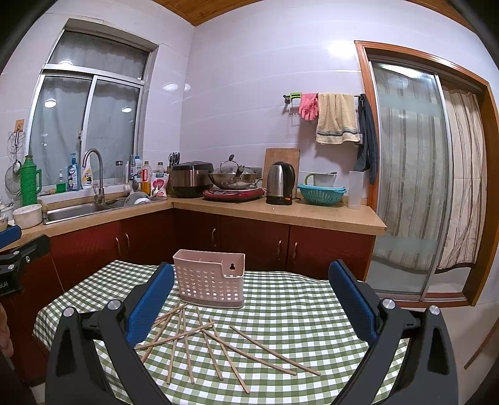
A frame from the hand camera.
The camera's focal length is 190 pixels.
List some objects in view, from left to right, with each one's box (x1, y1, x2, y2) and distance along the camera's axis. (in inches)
clear plastic container: [115, 160, 125, 184], 52.0 in
pink plastic basket: [173, 250, 245, 308], 18.0 in
red induction cooker: [202, 188, 264, 202], 42.3 in
wooden cutting board: [263, 148, 300, 197], 50.3 in
silver electric kettle: [266, 161, 295, 205], 39.4 in
teal plastic basket: [298, 184, 346, 206], 39.9 in
beige towel: [316, 93, 360, 144], 41.0 in
clear plastic container: [348, 171, 364, 209], 36.3 in

